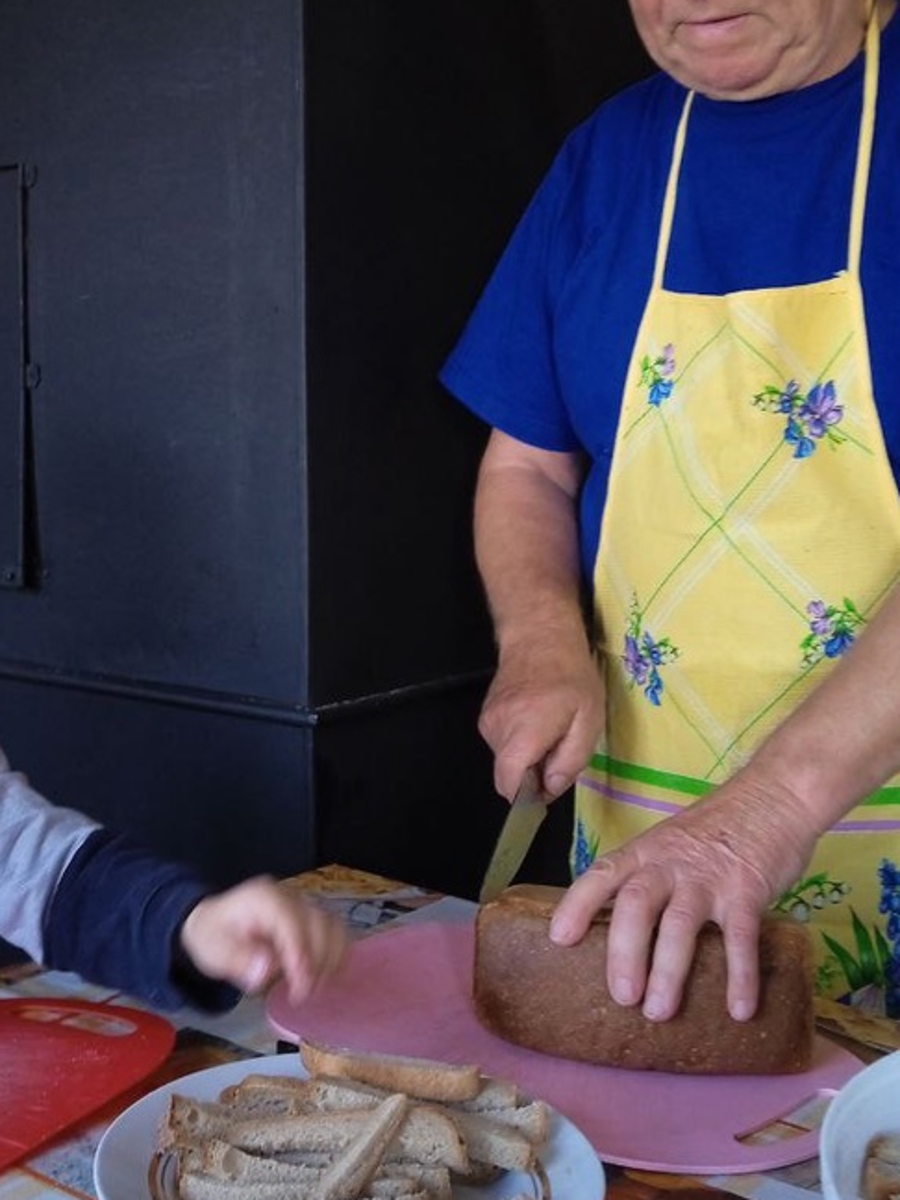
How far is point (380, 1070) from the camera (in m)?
0.826
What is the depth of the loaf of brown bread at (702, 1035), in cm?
90.7
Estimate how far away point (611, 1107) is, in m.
0.909
